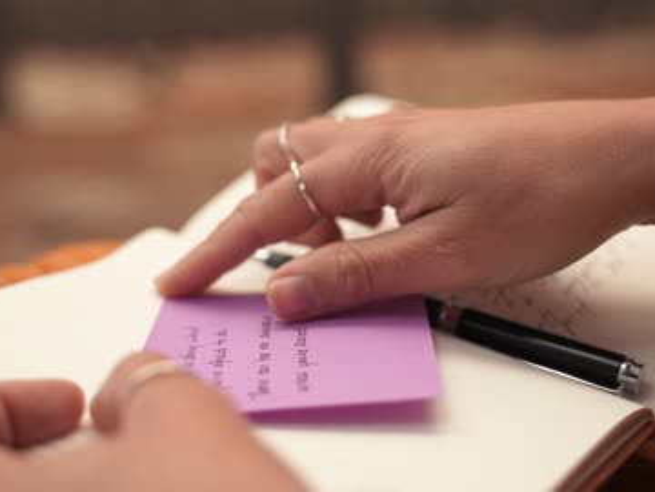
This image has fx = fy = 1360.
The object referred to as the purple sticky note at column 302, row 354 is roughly 68 millimeters long.
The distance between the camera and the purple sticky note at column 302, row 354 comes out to 325 millimeters.
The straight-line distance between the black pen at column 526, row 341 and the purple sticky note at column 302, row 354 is 56 millimeters.
